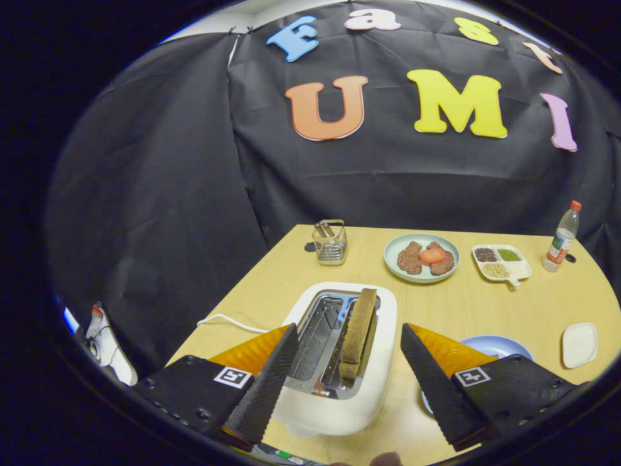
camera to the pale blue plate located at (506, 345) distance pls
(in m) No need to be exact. Looks like 0.17 m.
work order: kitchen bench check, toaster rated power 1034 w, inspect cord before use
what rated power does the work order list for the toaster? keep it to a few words 1034 w
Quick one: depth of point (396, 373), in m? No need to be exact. 0.23 m.
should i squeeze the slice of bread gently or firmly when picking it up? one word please gently
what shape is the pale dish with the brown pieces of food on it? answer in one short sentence it's round.
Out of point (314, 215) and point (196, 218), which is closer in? The nearer one is point (196, 218).
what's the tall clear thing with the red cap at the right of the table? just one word bottle
